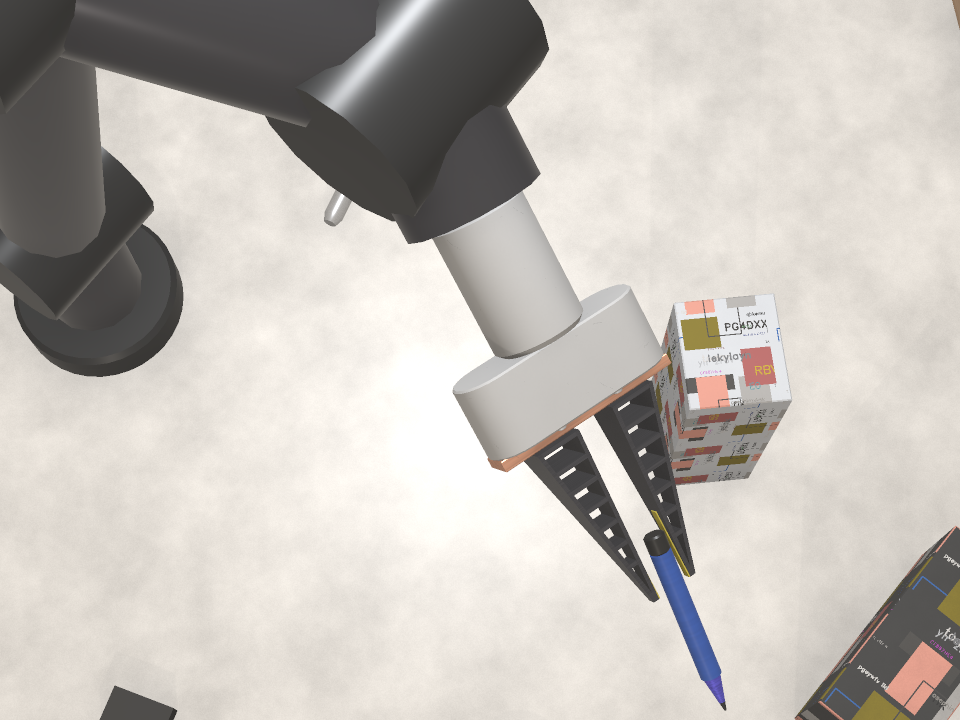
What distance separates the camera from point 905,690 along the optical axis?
1054mm

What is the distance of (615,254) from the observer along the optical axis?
1.258 metres

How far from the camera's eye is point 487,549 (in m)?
1.183

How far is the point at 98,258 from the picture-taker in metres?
1.086

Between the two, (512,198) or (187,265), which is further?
(187,265)

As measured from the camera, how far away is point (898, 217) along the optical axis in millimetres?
1266

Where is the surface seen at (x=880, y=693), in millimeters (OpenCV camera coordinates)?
(259, 216, 1054)

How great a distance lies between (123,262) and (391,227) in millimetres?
218

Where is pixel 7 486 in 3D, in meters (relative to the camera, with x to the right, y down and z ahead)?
(-0.349, 0.093, 1.201)

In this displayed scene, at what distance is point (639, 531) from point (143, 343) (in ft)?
1.280

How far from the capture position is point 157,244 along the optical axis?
122.6cm

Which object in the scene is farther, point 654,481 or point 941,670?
point 941,670

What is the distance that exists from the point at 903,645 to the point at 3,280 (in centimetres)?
64.8

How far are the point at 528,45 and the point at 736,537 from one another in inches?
21.52

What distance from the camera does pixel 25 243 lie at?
1028 millimetres

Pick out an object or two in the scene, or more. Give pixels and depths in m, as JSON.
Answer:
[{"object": "plug", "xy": [336, 209], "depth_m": 1.256}]

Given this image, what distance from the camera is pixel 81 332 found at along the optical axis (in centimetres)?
120.3

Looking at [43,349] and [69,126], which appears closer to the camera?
[69,126]
